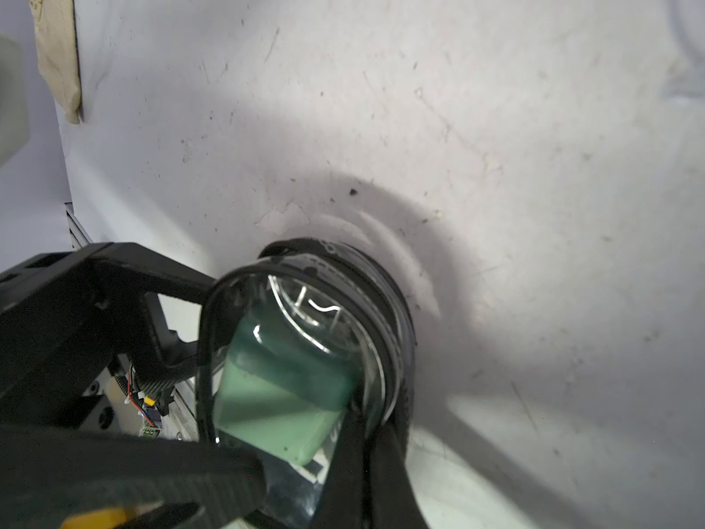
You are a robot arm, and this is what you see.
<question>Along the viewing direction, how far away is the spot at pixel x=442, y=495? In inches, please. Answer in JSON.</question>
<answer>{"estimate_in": 4.1}</answer>
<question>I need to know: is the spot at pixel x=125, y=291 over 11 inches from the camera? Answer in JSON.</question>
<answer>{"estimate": false}</answer>
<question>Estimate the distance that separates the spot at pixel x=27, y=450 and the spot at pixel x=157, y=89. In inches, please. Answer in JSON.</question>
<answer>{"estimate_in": 7.6}</answer>
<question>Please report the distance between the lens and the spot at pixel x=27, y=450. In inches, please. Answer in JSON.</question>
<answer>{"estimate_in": 2.5}</answer>
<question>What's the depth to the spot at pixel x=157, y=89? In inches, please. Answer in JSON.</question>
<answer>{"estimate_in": 7.4}</answer>
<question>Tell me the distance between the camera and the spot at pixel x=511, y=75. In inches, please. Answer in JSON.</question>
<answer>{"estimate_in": 2.5}</answer>
